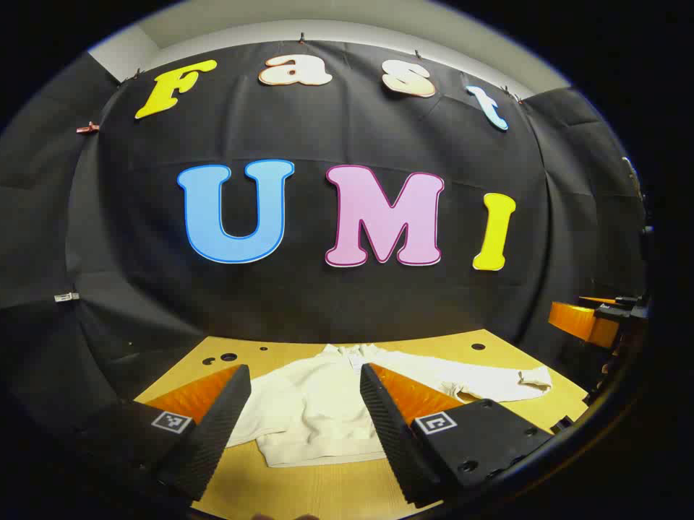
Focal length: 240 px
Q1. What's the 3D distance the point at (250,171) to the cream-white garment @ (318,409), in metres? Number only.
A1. 0.681

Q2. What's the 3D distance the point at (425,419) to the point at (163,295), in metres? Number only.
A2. 0.807

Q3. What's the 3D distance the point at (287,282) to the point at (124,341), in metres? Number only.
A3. 0.653

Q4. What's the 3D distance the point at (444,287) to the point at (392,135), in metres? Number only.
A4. 0.550

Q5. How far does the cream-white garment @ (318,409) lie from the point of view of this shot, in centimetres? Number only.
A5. 39.0

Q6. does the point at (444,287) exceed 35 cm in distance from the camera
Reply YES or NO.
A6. YES.

